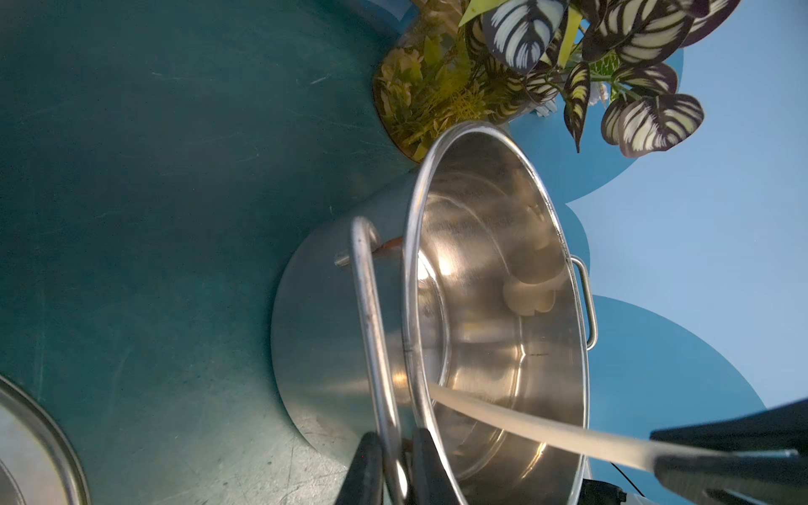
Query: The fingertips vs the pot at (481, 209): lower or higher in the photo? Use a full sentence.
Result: The fingertips are lower in the photo.
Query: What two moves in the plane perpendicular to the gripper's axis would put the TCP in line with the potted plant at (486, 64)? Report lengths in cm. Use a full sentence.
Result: To line the gripper up with the potted plant at (486, 64) in its own frame, it should move 8.7 centimeters right and 12.9 centimeters up.
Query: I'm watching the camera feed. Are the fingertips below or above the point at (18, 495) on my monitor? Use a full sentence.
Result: The fingertips appear above the point at (18, 495) in the photo.
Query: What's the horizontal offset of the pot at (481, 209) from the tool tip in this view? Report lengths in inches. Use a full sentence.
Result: The left/right displacement of the pot at (481, 209) relative to the tool tip is 3.1 inches right.
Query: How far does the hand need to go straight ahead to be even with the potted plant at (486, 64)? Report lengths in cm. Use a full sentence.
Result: The axial distance from the jaws to the potted plant at (486, 64) is 27.7 centimeters.
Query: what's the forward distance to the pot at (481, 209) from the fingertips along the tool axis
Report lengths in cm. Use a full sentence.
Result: The along-axis distance from the fingertips to the pot at (481, 209) works out to 20.8 centimeters.
